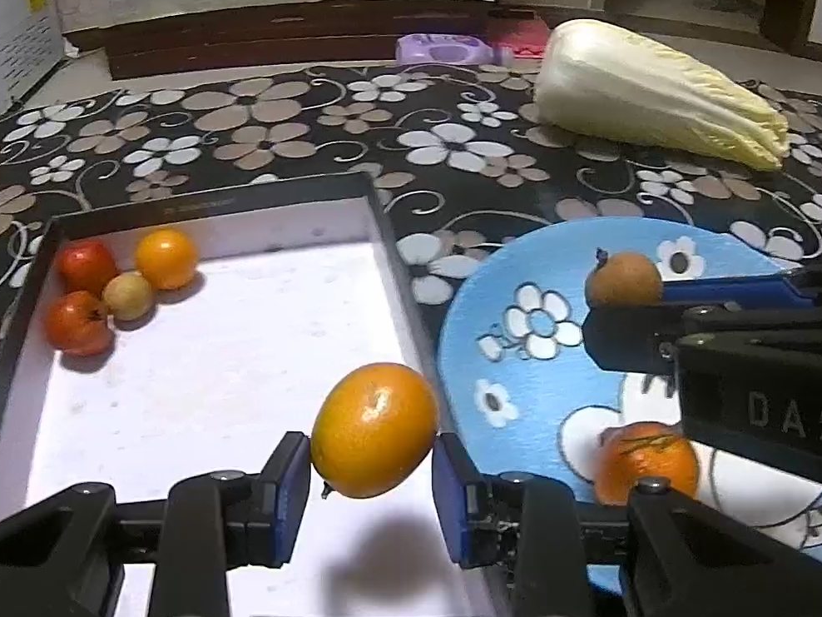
Q: Is the small orange fruit at pixel (167, 256) narrower than 6 cm or not?
A: yes
Q: To place the small orange fruit at pixel (167, 256) at the horizontal centre of the image, should we move it left or right?
A: right
